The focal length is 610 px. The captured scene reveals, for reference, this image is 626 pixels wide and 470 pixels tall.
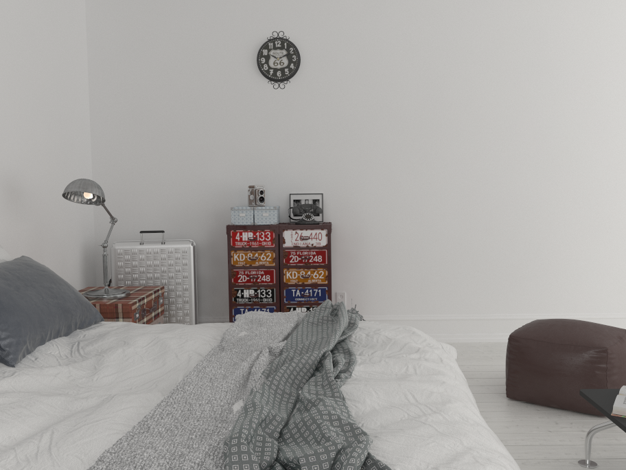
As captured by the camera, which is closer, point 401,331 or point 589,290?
point 401,331

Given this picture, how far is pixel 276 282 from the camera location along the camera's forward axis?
4401 mm

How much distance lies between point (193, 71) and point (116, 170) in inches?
37.6

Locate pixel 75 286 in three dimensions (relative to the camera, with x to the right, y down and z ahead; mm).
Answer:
(-1690, 365, 4369)

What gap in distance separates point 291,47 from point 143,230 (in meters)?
1.78

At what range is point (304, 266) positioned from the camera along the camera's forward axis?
14.4 feet

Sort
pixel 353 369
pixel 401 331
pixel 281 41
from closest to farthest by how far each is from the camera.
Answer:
pixel 353 369, pixel 401 331, pixel 281 41

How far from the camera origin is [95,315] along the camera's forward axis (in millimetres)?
2932

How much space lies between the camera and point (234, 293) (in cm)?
442

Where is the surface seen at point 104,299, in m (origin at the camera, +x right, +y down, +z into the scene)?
(-1.20, 0.37, 3.54)

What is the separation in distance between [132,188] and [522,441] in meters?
3.28

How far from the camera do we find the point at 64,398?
187 cm

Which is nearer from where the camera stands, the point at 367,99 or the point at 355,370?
the point at 355,370

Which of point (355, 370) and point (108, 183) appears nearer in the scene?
point (355, 370)

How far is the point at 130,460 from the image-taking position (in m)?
1.34

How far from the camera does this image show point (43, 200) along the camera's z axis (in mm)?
3908

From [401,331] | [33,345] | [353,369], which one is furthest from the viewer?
[401,331]

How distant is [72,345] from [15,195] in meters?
1.45

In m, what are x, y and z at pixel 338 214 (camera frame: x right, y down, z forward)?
(0.19, -0.15, 4.64)

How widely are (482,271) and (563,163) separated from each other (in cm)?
101

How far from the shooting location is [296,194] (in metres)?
4.63

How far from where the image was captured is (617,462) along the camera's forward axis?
8.38ft

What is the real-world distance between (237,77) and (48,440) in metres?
3.50
